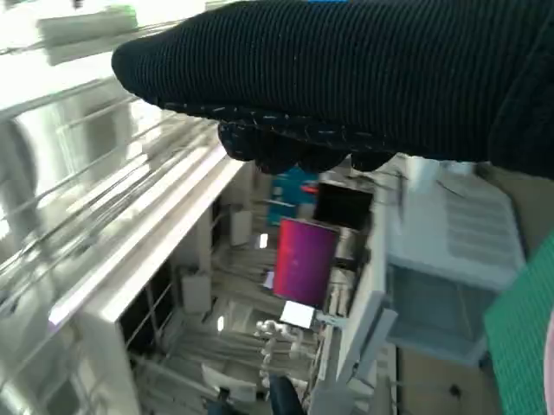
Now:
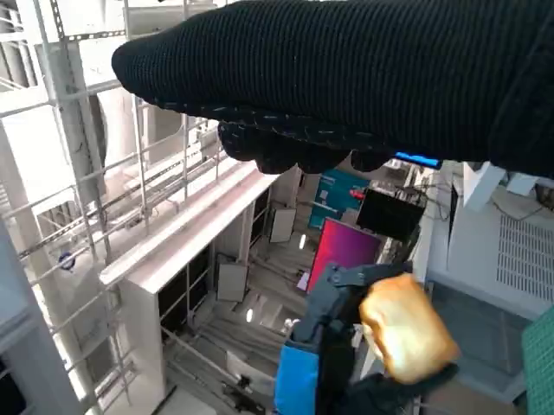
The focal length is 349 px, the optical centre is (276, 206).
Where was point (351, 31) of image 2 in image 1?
on the gripper
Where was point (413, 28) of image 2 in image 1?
on the gripper
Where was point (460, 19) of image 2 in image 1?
on the gripper
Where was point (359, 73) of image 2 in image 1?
on the gripper
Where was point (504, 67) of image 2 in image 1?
on the gripper
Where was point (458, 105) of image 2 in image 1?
on the gripper
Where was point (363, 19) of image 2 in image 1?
on the gripper
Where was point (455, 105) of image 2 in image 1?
on the gripper
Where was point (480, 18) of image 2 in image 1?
on the gripper
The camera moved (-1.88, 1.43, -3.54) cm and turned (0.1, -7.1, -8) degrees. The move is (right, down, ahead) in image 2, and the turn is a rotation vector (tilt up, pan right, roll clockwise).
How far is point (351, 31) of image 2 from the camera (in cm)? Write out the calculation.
Same point in image 1: it moves with the camera, so can't triangulate
Estimated depth ≈ 6.8 cm
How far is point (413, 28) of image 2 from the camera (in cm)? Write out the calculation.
Same point in image 1: it moves with the camera, so can't triangulate
Estimated depth ≈ 6.5 cm
